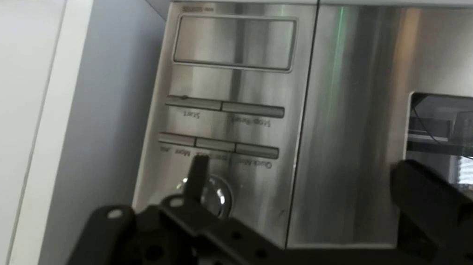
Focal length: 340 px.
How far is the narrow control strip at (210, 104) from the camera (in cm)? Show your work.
Physical span ≈ 6.9 cm
Opposite edges: (166, 99), (283, 113)
Span in pixels = √((283 - 166)² + (113 - 99)²) = 118 px
Depth = focal length · physical span / span in pixels = 340 · 6.9 / 118 = 19.9 cm
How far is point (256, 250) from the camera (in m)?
0.085
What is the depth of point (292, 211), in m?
0.176
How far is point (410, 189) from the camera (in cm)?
14.4
